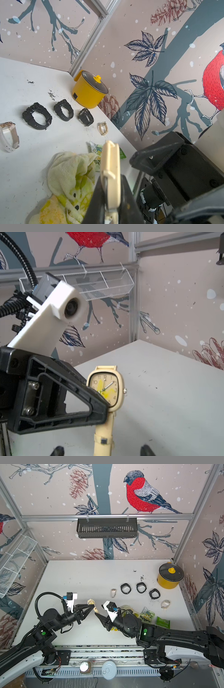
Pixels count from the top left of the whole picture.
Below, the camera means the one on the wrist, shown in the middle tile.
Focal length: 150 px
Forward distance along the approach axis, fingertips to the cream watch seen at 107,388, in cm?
4.7 cm
